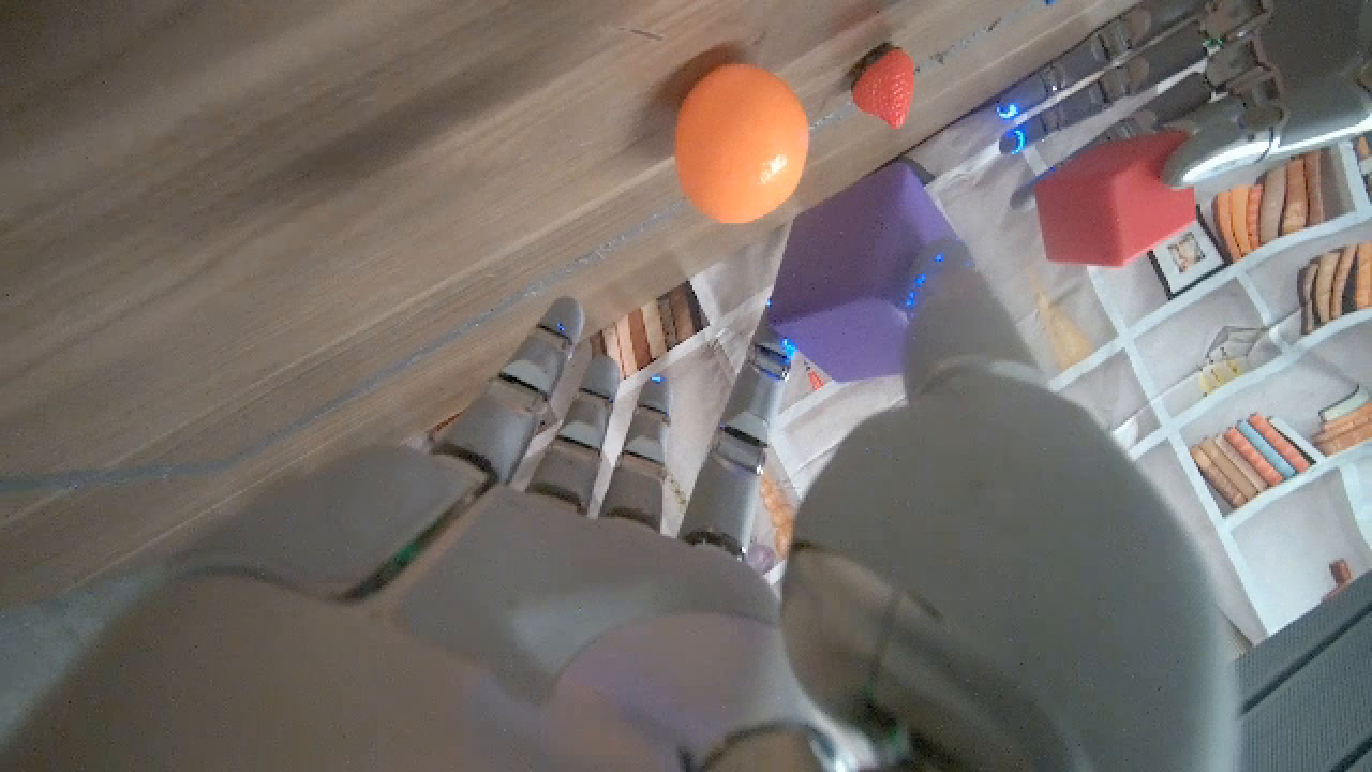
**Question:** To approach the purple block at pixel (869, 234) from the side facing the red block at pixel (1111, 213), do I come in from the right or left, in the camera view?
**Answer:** Right.

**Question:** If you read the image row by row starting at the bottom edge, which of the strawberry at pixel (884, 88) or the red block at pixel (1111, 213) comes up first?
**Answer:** The red block.

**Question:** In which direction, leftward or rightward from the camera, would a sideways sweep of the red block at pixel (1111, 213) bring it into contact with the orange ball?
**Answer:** Leftward.

